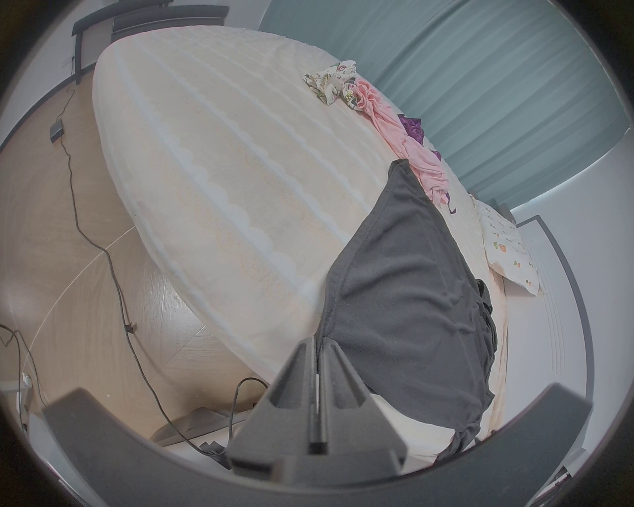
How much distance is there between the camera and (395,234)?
22.8cm

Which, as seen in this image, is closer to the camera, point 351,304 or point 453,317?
point 351,304

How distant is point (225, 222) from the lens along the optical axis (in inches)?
5.22

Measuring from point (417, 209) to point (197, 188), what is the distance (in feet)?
1.113

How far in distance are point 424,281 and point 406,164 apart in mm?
261

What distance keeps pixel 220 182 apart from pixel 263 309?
12.0 cm

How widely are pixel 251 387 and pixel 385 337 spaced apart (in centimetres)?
46.9

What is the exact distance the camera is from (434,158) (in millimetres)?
360

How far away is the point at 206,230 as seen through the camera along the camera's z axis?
124 millimetres

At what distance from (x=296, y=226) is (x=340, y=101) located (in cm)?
44.6

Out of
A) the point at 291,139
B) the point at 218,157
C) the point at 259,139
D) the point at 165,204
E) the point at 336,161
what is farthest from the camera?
the point at 336,161

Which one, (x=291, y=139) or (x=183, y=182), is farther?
(x=291, y=139)

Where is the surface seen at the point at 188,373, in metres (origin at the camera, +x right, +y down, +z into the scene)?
(-0.354, 0.331, 0.342)

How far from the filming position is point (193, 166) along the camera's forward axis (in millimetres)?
131

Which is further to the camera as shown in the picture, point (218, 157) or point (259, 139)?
point (259, 139)

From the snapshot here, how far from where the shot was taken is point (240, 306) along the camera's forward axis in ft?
0.405

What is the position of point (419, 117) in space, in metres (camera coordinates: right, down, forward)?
(0.865, -1.138, 1.051)

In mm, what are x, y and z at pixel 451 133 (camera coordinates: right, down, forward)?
(1100, -978, 977)

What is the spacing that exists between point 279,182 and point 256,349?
0.529ft

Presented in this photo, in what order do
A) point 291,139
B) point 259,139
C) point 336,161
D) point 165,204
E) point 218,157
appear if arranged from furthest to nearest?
point 336,161 → point 291,139 → point 259,139 → point 218,157 → point 165,204

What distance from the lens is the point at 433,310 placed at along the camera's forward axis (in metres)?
0.218

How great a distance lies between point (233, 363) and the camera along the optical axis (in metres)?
0.412

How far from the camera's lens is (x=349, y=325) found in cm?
14.8
